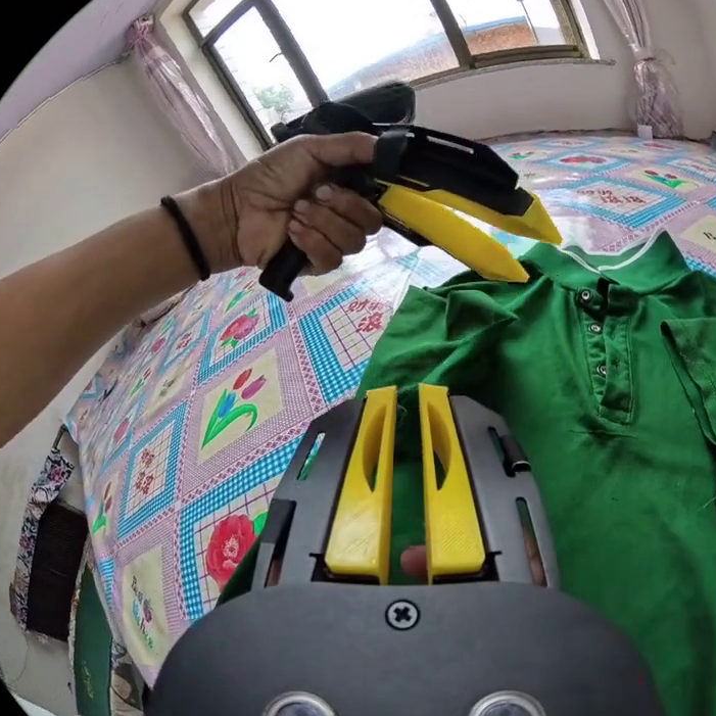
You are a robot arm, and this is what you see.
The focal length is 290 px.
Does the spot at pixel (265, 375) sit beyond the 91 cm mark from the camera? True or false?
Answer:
False
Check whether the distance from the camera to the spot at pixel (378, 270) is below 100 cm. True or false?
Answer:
True
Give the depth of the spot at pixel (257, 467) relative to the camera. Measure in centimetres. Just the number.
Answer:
38.2
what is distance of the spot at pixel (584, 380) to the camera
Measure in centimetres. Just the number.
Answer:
22.7
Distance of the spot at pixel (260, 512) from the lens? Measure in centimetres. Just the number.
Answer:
32.5
